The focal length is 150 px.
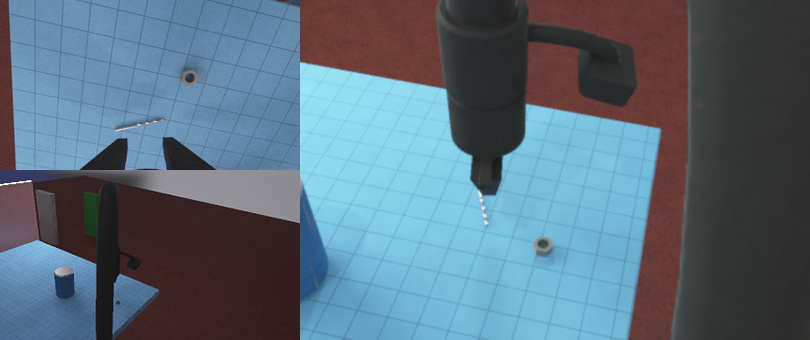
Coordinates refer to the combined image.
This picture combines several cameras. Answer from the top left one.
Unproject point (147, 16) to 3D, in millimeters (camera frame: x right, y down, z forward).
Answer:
(-3, -67, 148)

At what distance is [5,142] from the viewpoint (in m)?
0.935

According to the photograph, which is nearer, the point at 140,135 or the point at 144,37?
the point at 144,37

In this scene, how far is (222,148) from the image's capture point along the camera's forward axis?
192 millimetres

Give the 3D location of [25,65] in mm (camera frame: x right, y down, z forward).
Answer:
(-135, -22, 160)

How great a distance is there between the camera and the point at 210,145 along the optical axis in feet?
0.627

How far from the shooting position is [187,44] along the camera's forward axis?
0.156 meters

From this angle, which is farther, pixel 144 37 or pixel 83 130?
pixel 83 130

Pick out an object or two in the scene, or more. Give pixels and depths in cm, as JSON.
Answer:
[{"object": "nut", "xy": [192, 80], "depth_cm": 16.1}]

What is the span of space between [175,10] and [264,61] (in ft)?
0.354

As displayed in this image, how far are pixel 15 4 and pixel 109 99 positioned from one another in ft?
0.425

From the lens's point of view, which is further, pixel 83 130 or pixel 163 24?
pixel 83 130

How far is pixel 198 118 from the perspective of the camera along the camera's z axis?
180 millimetres

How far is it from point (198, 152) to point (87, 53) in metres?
0.179

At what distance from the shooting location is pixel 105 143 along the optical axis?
0.189m

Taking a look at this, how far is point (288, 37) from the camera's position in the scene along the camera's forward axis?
6.11 inches

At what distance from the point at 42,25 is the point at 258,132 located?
26.9cm

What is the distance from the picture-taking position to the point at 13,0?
14.2 centimetres
